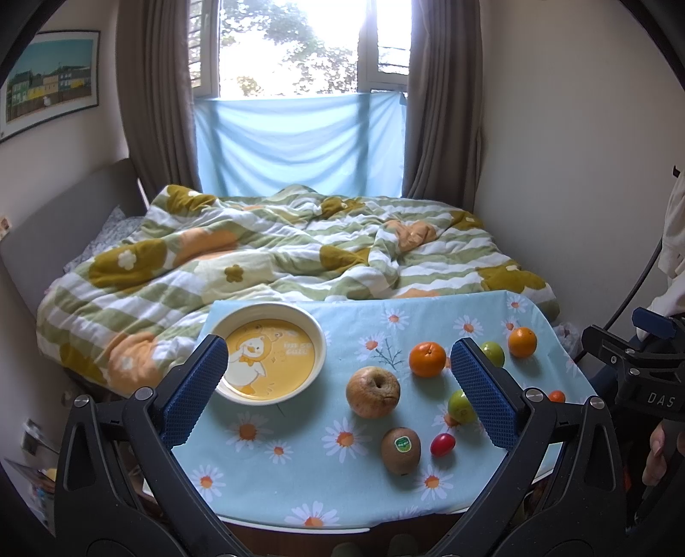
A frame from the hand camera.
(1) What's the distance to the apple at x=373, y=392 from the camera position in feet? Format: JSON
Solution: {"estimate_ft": 1.0}
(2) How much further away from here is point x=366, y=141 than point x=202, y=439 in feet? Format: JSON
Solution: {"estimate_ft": 4.0}
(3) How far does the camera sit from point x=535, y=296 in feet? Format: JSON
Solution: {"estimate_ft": 2.0}
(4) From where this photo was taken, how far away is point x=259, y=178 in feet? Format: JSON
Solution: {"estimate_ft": 5.1}
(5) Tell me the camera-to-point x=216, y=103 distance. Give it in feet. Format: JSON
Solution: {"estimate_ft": 4.1}
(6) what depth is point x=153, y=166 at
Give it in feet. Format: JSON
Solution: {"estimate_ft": 4.0}
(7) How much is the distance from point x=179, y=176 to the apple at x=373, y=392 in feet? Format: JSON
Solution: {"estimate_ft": 5.2}
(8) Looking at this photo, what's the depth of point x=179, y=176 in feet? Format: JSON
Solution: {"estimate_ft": 4.3}
